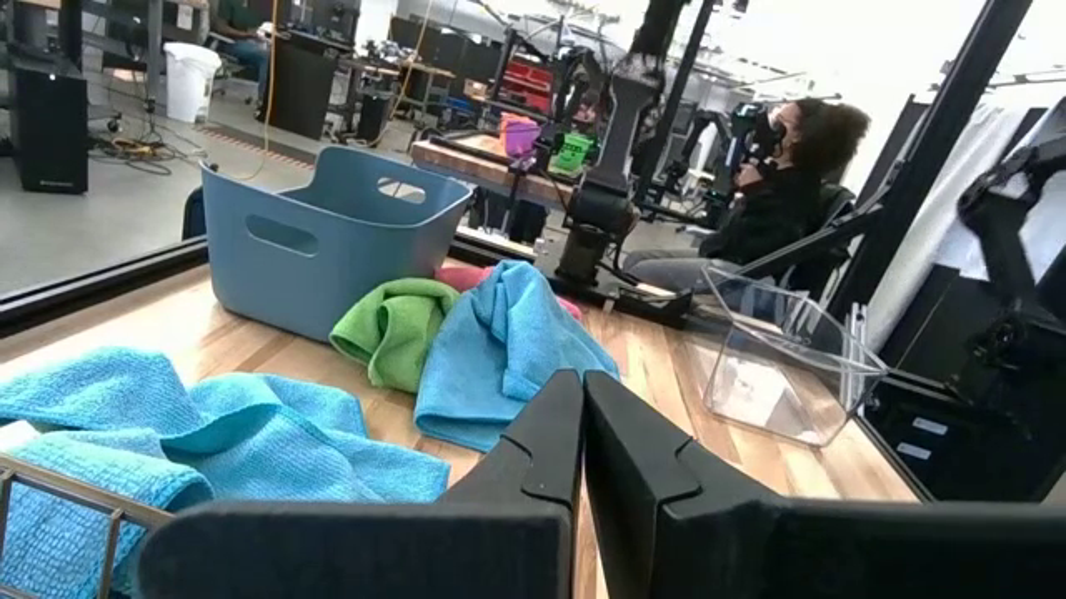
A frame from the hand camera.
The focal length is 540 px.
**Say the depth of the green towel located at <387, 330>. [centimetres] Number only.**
42.3

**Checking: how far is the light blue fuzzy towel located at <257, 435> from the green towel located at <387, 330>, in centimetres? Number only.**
16.6

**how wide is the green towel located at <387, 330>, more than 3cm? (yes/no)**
Yes.

